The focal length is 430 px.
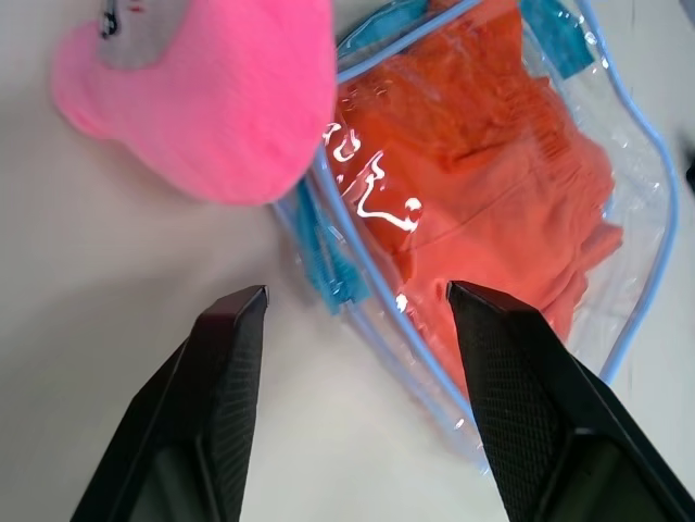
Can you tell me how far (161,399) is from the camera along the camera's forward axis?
0.07 m

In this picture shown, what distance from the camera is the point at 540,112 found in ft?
0.75

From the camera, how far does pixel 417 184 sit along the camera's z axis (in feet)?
0.57

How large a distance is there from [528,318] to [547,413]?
0.064ft

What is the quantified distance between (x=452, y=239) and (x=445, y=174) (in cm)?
3.0

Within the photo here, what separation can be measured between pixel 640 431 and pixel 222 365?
0.204 feet

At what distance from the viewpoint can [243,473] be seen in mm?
76

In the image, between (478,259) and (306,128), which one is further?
(478,259)

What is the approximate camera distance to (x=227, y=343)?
0.231 ft

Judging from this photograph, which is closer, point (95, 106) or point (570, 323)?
point (95, 106)

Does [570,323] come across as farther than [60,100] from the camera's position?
Yes

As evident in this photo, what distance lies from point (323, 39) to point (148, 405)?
7.7 cm

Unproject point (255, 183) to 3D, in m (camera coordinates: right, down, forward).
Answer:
(-0.020, -0.018, 0.102)

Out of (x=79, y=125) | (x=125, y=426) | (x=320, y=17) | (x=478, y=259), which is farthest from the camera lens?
(x=478, y=259)

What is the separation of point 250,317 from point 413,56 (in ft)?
0.53

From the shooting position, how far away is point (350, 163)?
0.533 feet

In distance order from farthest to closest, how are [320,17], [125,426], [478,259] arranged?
[478,259] → [320,17] → [125,426]

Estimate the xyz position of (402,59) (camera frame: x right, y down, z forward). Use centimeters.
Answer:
(2.8, -9.1, 19.2)

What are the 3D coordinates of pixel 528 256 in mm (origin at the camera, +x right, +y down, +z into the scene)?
(87, -2, 196)

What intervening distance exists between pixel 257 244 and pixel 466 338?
87 mm

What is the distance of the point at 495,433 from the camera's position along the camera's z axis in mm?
77

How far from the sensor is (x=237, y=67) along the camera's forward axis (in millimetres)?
84

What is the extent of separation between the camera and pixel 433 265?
0.563ft
